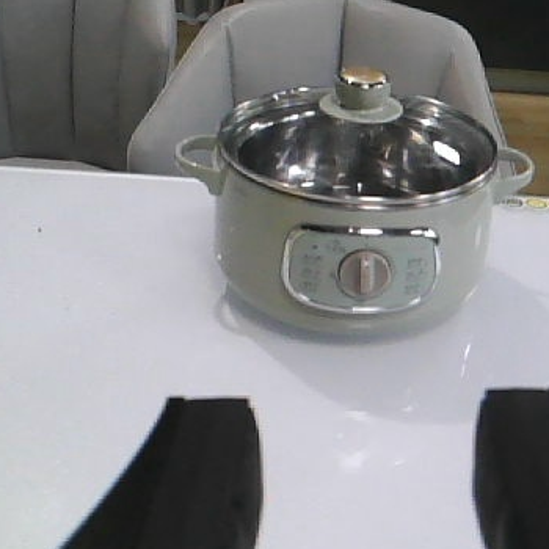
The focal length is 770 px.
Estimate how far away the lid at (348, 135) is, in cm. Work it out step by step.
Real size: about 23.1 cm
Edges: (227, 119), (496, 155)
Apparent size = sqrt((496 - 227)^2 + (155 - 119)^2) = 271 px
Depth = focal length * real size / apparent size = 770 * 23.1 / 271 = 65.6 cm
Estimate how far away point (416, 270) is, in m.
0.590
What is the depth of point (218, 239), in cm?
65.3
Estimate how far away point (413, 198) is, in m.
0.572
